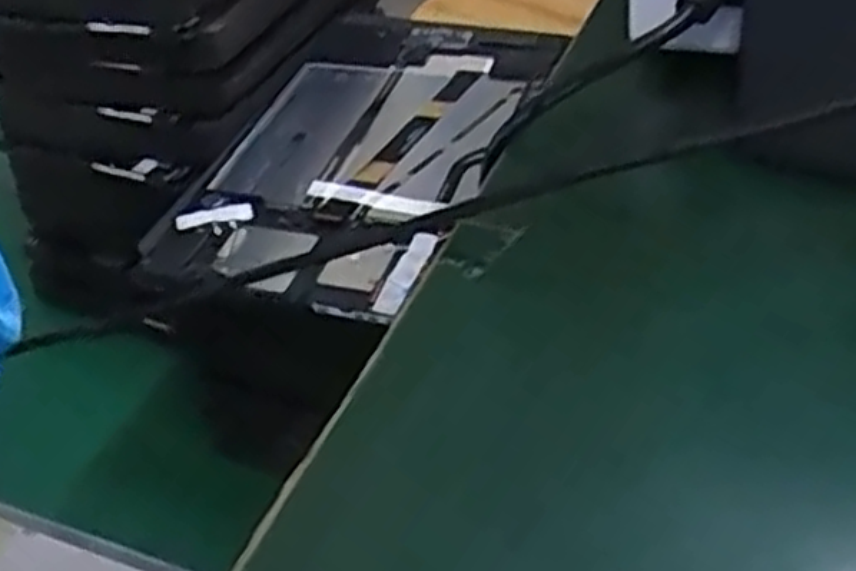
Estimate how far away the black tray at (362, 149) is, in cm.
51.8
